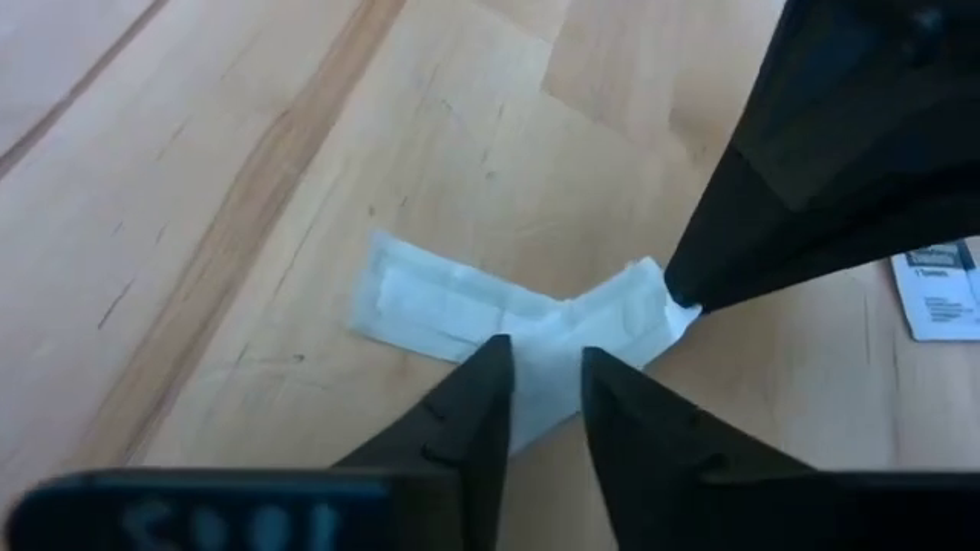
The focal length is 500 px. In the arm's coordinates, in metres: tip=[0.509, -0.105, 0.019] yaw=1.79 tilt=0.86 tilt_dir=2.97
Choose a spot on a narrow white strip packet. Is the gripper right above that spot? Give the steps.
Narrow white strip packet: at (460, 306)
Where the gripper would land: (540, 366)
Offset right in the image ≈ -0.021 m
Offset up in the image ≈ 0.009 m
Image right, in the arm's axes = (cos(yaw), sin(yaw)) = (cos(1.79), sin(1.79)) = (-0.217, 0.976)
Image up, in the arm's axes = (-sin(yaw), cos(yaw)) = (-0.976, -0.217)
Move = offset right × image right + offset up × image up = -0.021 × (-0.217, 0.976) + 0.009 × (-0.976, -0.217) = (-0.004, -0.022) m
Target = tip + move = (0.509, -0.105) + (-0.004, -0.022) = (0.505, -0.127) m
Length of the move = √((-0.004)² + (-0.022)²) = 0.022 m
Lined up (within 0.02 m)? 0.022 ≥ 0.02, so no
